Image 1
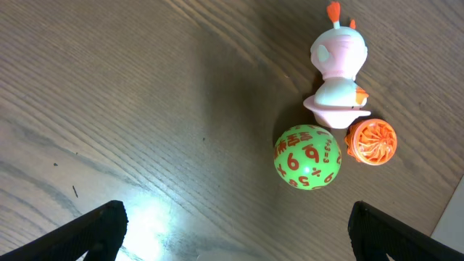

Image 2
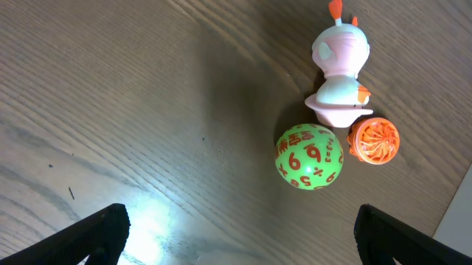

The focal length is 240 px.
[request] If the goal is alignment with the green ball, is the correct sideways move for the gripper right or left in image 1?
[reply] right
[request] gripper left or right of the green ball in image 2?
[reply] left
